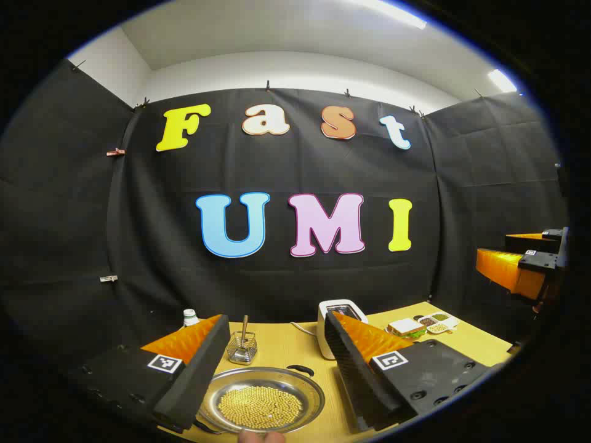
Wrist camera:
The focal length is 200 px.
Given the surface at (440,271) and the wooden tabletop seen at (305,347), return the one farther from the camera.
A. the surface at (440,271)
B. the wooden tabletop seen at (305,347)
A. the surface at (440,271)
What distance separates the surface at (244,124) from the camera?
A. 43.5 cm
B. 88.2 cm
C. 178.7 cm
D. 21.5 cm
B. 88.2 cm
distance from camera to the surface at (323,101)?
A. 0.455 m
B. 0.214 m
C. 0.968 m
C. 0.968 m
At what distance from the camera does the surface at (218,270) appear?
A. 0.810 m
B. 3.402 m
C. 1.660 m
A. 0.810 m
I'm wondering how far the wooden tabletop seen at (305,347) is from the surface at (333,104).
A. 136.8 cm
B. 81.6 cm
A. 136.8 cm
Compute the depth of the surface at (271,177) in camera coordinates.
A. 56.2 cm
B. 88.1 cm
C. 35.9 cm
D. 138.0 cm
B. 88.1 cm
